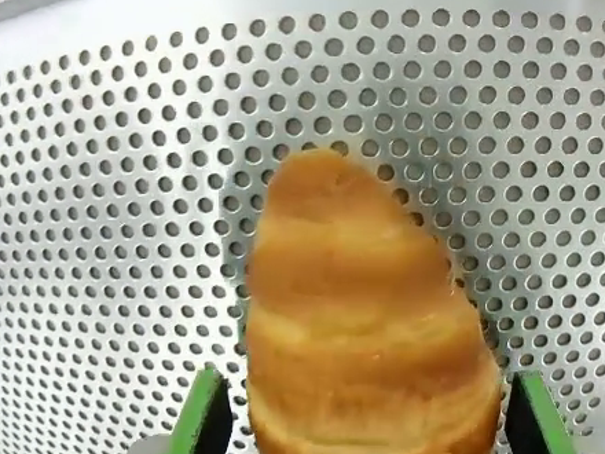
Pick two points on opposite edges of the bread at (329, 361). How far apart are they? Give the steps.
Actual size ≈ 6.1 cm
Edges: (248, 391), (476, 309)
Size in pixels = √((476 − 248)² + (391 − 309)²) = 242 px
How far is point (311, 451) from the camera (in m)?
0.11
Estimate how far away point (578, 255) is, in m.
0.14
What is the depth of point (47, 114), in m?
0.14
